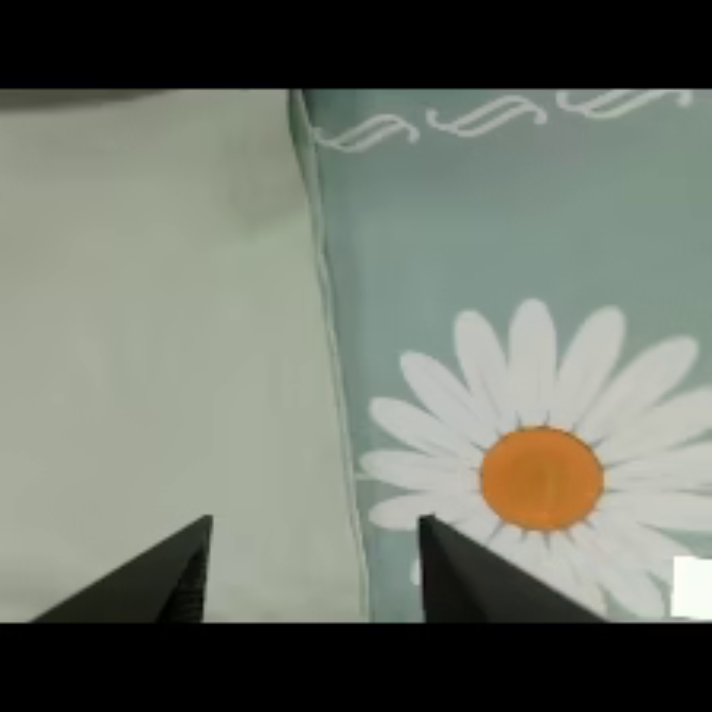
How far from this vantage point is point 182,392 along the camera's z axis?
27.0 centimetres

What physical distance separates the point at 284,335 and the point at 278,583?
103 mm

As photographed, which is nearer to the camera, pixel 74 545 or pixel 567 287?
pixel 567 287

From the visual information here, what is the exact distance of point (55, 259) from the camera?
0.266 metres

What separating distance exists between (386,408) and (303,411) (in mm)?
30

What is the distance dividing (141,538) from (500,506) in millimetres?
147

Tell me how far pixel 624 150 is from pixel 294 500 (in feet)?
0.517

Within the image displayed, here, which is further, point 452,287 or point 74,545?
point 74,545

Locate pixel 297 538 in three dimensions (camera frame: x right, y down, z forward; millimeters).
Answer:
(-4, 54, 278)

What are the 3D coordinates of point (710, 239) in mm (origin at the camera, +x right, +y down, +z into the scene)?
(108, -42, 198)

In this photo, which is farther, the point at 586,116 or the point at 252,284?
the point at 252,284

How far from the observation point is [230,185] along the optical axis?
23.5 centimetres

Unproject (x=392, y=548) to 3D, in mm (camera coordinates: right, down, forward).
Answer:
(31, 55, 266)

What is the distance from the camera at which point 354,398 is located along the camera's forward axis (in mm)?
249

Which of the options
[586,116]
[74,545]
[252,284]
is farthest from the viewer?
[74,545]

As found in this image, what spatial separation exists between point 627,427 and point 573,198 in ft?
0.233

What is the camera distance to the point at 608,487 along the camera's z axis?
23.1 cm

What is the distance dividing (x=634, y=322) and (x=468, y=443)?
0.206 ft

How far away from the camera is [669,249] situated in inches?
7.92

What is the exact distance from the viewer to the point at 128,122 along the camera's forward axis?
23.8cm

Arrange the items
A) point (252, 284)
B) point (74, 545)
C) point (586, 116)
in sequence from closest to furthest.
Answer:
point (586, 116)
point (252, 284)
point (74, 545)

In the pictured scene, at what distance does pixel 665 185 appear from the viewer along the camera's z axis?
19.6 cm

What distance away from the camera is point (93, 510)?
0.305 metres
